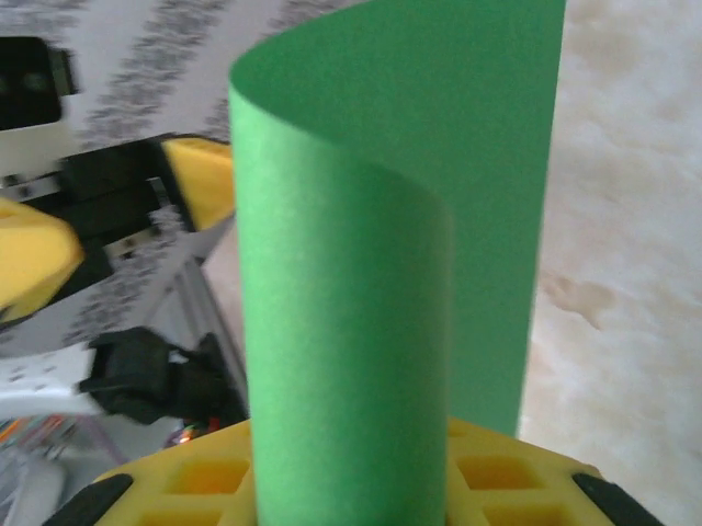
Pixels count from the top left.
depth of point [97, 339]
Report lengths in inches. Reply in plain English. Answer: The distance from the camera to point [97, 339] comes out to 17.5 in.
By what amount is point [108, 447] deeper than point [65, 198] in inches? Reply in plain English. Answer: Seen from the camera, point [108, 447] lies further off than point [65, 198] by about 17.8 in.
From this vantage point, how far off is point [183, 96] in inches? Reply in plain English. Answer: Along the camera's viewing axis, point [183, 96] is 25.4 in out.
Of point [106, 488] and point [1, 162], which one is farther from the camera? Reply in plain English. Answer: Ranking point [1, 162] and point [106, 488] by depth, the farther comes out as point [1, 162].
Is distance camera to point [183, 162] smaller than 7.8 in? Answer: No.
